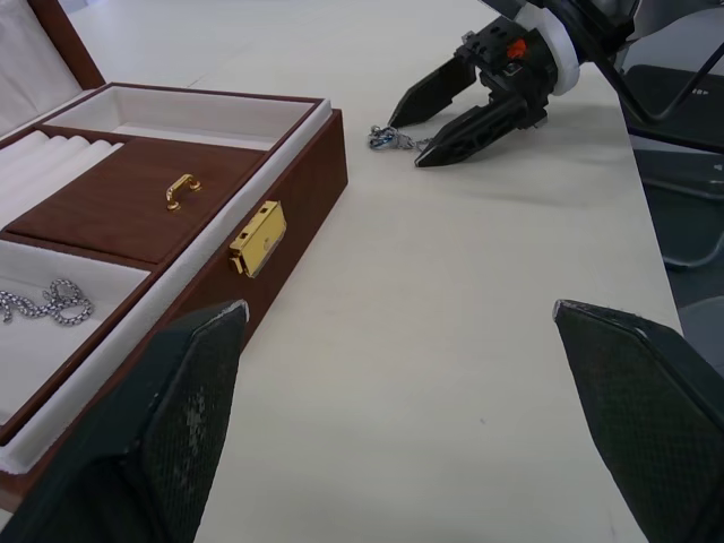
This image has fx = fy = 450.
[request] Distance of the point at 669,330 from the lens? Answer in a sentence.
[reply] From the look of it, the point at 669,330 is 7.3 cm from the camera.
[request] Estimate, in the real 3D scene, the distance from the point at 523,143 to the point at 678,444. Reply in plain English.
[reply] Straight-line distance, the point at 523,143 to the point at 678,444: 27.9 cm.
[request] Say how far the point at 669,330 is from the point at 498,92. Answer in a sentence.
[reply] The point at 498,92 lies at a distance from the point at 669,330 of about 24.9 cm.
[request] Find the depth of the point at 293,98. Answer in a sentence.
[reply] From the viewpoint of this photo, the point at 293,98 is 26.6 cm away.
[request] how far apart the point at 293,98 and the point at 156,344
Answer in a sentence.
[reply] The Euclidean distance from the point at 293,98 to the point at 156,344 measures 22.5 cm.
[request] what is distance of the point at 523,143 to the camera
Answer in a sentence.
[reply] The picture puts the point at 523,143 at a depth of 31.0 cm.
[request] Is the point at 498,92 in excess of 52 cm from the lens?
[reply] No
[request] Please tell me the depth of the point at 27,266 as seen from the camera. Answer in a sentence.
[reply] The picture puts the point at 27,266 at a depth of 17.9 cm.
